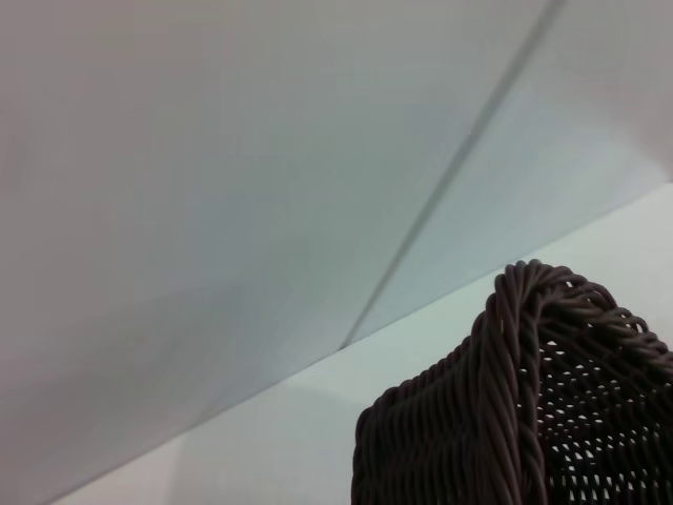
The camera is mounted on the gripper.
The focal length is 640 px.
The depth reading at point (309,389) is 44 centimeters.
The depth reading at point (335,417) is 43 centimeters.
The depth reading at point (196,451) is 39 centimeters.
